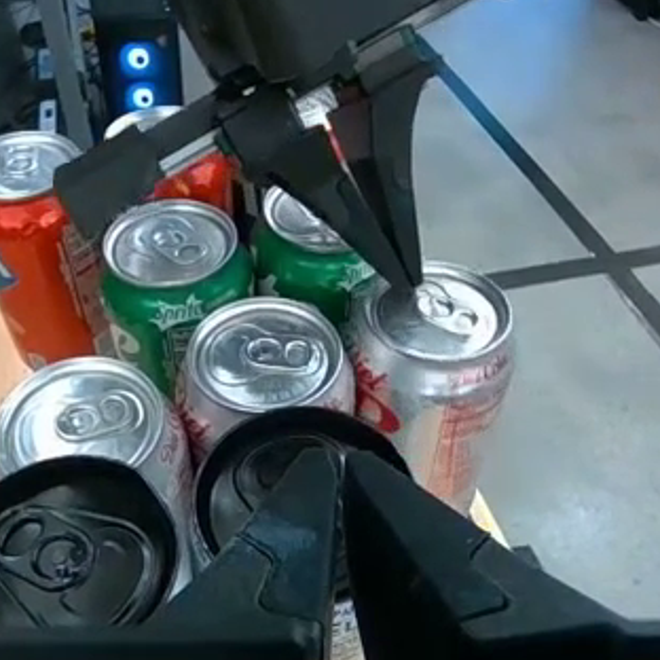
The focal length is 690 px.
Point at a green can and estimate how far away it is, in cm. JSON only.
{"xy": [178, 265], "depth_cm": 27.2}
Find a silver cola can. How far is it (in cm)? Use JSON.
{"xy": [263, 364], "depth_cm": 23.9}
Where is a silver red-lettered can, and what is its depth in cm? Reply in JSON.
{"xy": [428, 335], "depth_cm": 25.3}
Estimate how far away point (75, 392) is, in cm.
23.2
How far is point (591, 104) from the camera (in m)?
2.614
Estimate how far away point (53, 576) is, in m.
0.152
